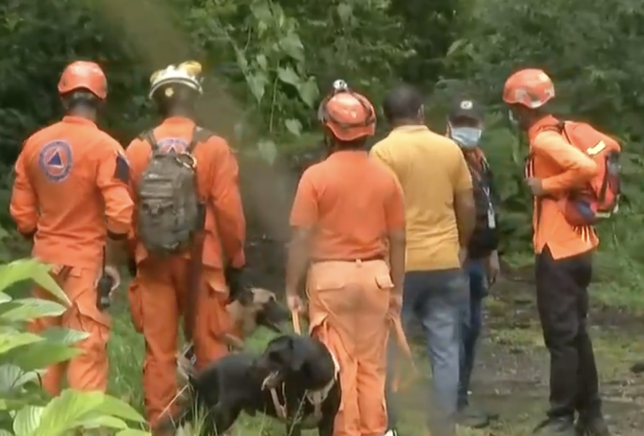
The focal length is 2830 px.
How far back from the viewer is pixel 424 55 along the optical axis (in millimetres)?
42312

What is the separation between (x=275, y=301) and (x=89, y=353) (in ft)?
5.30

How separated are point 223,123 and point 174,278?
13.0m

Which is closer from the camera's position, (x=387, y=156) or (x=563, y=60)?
(x=387, y=156)

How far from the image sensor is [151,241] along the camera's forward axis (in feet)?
45.3

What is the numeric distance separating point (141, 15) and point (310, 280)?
11.3m

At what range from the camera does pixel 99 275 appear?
13.9m

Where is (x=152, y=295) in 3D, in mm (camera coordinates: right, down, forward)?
(-845, 389, 14109)

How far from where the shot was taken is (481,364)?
2155 cm

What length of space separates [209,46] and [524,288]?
4.26m

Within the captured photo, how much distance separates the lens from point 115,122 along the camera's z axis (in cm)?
2708

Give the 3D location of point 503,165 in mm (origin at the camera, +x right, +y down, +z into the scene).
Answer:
(1923, -553, 29859)

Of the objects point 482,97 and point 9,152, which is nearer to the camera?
point 9,152

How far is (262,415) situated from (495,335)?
30.4 feet

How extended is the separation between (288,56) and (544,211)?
1207cm

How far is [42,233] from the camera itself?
13.9 meters

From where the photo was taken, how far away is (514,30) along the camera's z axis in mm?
30531

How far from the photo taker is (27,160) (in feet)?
45.5

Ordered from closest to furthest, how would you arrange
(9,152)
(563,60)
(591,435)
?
(591,435) < (9,152) < (563,60)

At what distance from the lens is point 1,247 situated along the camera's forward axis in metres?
21.3

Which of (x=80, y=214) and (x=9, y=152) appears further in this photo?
(x=9, y=152)

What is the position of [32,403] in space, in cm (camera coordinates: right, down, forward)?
(-99, 64, 970)

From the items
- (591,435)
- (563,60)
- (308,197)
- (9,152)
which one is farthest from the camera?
(563,60)
